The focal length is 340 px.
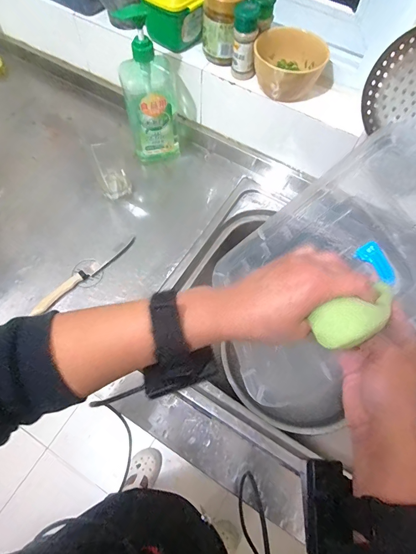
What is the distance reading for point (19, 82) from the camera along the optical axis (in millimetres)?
842

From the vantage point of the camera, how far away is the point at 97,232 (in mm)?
650

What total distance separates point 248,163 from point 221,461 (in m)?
0.579

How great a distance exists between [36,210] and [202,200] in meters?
0.338

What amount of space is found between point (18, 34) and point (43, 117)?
0.213 metres

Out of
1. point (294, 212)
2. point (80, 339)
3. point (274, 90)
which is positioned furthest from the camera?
point (274, 90)

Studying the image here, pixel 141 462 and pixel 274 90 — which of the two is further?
pixel 141 462

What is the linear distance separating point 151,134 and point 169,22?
0.218 meters

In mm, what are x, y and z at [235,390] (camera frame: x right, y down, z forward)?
(51, 210, 624)

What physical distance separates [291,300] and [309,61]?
20.07 inches

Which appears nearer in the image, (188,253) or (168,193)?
(188,253)

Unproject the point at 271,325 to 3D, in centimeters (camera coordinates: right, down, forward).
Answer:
(5.0, 3.8, 26.5)

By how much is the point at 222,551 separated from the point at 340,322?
0.303m

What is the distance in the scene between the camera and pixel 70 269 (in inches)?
23.68

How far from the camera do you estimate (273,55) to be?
0.586 meters

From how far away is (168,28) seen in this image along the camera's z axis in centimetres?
65.4

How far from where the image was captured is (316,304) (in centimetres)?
26.1

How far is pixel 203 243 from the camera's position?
0.626 metres

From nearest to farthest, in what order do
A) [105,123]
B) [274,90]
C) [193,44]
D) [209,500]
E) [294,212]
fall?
[294,212]
[274,90]
[193,44]
[105,123]
[209,500]

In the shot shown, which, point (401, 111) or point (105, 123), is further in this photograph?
point (105, 123)

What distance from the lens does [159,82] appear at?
23.56 inches

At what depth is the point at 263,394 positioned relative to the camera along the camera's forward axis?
36.4 centimetres

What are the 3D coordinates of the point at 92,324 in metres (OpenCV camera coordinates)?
(-0.091, 0.038, 0.265)
